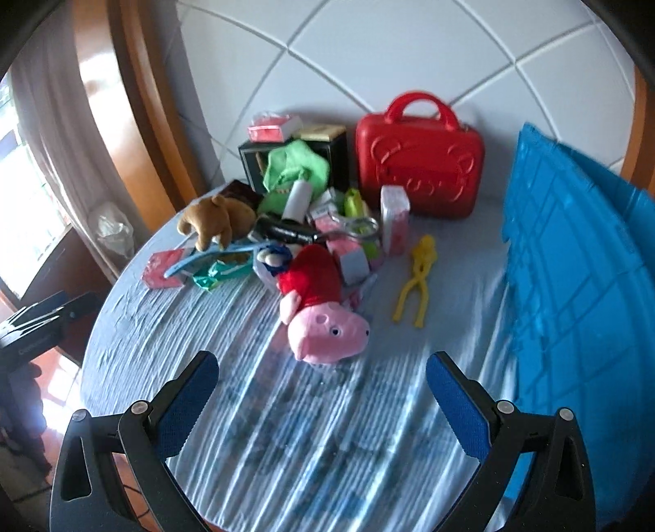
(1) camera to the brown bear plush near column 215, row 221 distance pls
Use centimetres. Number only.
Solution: 45.8
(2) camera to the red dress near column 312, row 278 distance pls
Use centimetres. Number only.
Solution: 38.2
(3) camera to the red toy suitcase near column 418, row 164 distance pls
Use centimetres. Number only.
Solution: 47.2
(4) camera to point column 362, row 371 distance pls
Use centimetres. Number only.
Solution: 36.3
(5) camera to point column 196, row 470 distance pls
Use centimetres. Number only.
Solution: 27.0
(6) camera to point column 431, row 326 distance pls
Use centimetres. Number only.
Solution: 39.5
